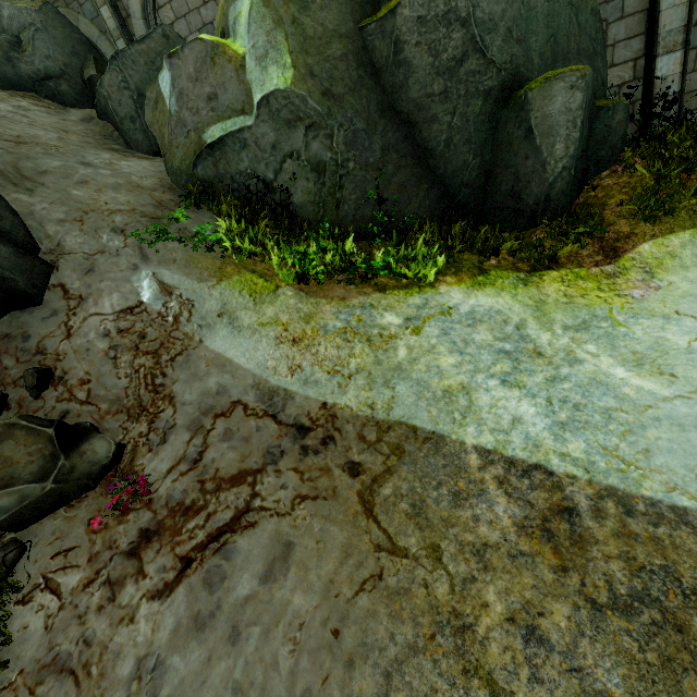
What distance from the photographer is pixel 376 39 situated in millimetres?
6293

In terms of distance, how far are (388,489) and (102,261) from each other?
5.48 metres

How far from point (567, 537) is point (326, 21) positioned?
27.8 ft

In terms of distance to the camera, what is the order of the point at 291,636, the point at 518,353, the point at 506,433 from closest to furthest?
1. the point at 291,636
2. the point at 506,433
3. the point at 518,353

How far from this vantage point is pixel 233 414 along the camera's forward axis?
4.12 meters

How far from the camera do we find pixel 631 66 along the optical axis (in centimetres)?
784

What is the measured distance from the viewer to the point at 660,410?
338 cm

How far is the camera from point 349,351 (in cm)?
469

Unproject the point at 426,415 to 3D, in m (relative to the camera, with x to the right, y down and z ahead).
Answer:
(0.88, 0.75, 3.92)

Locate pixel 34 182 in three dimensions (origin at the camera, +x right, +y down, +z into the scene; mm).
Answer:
(-5536, -2926, 6141)

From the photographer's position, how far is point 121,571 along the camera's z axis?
322 cm

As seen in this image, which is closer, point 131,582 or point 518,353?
point 131,582

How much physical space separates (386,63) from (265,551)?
782cm

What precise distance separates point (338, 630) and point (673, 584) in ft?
8.07

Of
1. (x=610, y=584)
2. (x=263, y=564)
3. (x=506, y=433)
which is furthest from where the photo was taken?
(x=506, y=433)

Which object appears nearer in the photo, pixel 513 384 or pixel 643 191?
pixel 513 384

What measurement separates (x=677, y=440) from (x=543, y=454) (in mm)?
1121

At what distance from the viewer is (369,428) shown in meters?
3.91

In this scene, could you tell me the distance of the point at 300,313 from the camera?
17.1 feet

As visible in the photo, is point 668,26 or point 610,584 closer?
point 610,584

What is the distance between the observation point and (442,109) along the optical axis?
6293 mm

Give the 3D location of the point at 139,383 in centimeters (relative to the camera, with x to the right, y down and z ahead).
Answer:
(-263, 45, 439)

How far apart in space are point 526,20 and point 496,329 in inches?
211
